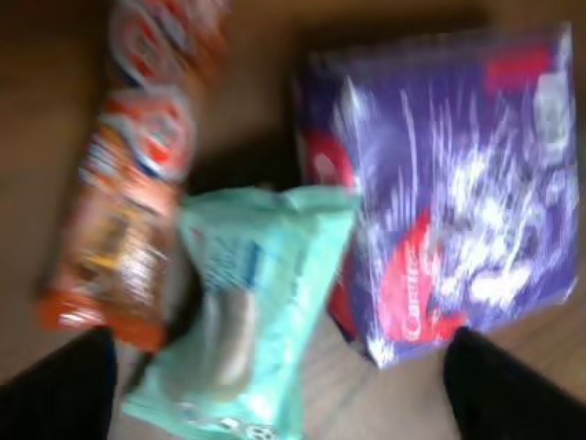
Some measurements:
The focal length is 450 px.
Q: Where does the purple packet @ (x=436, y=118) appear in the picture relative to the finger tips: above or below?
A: Above
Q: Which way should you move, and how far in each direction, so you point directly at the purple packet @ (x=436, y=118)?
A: Right by 2.4 inches, up by 0.9 inches
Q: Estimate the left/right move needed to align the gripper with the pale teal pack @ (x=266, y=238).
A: Left by 0.2 inches
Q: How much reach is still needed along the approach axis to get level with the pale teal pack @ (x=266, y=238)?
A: ~3.0 inches
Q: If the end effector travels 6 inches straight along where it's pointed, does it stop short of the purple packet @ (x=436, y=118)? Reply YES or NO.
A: NO
